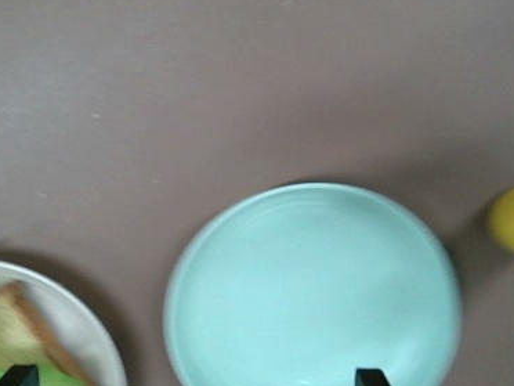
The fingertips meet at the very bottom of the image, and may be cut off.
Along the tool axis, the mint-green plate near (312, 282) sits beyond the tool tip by 22 centimetres.
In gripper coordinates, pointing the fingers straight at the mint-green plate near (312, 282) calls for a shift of 7 centimetres to the right and 4 centimetres down.
